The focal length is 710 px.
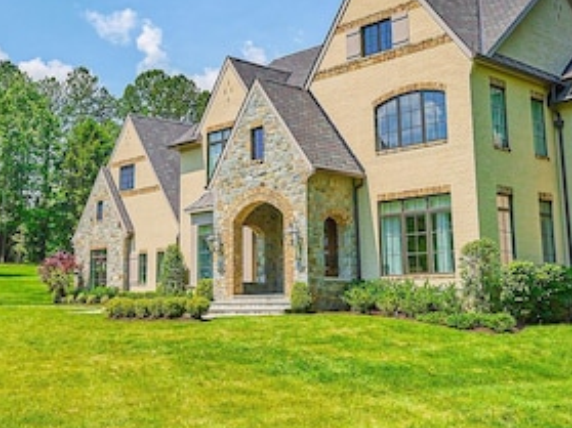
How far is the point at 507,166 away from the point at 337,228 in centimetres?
498

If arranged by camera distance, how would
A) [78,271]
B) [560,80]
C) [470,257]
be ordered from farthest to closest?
[78,271], [560,80], [470,257]

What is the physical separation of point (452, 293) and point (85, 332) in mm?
8594

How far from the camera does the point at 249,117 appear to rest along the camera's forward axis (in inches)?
813

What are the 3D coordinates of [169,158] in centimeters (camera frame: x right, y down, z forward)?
(-511, -247, 3093)

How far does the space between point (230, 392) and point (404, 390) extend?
2503 millimetres

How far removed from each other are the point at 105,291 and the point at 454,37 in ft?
54.2

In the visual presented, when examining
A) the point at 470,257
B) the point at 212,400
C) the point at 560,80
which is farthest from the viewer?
the point at 560,80

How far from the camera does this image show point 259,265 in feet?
78.2

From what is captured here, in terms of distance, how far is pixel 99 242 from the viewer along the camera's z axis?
3188cm

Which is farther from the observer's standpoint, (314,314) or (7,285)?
(7,285)

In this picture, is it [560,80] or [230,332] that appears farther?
[560,80]

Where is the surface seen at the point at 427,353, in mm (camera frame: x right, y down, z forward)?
(2464, 2389, 12698)

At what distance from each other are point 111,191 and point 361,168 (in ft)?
49.8

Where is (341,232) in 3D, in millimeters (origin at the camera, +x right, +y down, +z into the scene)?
(1566, 480, 20243)

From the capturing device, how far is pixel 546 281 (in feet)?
55.9

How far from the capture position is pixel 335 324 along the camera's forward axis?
15.2m

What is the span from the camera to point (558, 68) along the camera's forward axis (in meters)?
21.0

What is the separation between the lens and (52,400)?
8962mm

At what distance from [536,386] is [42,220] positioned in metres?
44.9

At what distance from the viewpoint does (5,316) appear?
17839mm

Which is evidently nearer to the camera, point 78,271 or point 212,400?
point 212,400

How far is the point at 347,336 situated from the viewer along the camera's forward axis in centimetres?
1384
